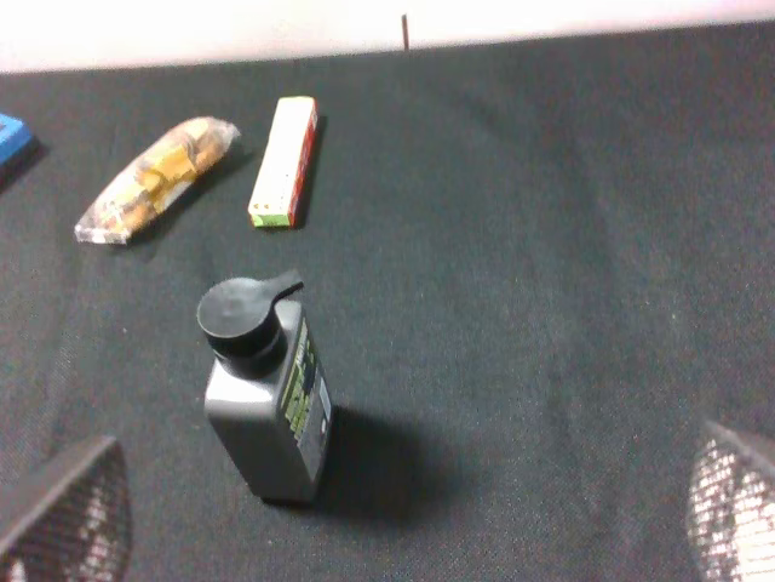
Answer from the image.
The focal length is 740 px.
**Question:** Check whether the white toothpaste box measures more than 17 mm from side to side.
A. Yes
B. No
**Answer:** A. Yes

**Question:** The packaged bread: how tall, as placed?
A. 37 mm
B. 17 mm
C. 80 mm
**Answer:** A. 37 mm

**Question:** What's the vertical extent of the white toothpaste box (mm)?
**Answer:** 18 mm.

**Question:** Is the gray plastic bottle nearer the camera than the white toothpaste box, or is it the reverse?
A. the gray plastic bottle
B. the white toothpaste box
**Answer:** A. the gray plastic bottle

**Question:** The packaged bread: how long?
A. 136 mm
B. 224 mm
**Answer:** A. 136 mm

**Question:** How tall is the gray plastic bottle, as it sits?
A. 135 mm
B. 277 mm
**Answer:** A. 135 mm

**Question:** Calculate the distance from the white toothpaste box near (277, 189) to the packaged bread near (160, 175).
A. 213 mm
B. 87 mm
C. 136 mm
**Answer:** B. 87 mm

